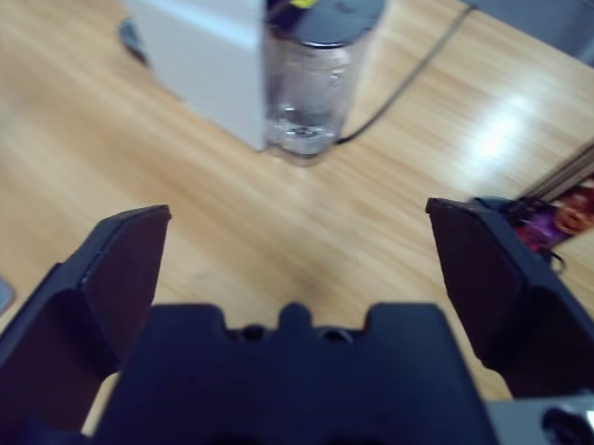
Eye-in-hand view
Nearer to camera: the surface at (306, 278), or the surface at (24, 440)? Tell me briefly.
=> Looks like the surface at (24, 440).
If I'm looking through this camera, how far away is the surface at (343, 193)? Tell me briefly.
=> That's 0.395 m.
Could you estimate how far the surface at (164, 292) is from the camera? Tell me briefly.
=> Roughly 0.337 m from the viewpoint.
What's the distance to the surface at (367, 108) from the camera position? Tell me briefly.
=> Maybe 0.448 m.
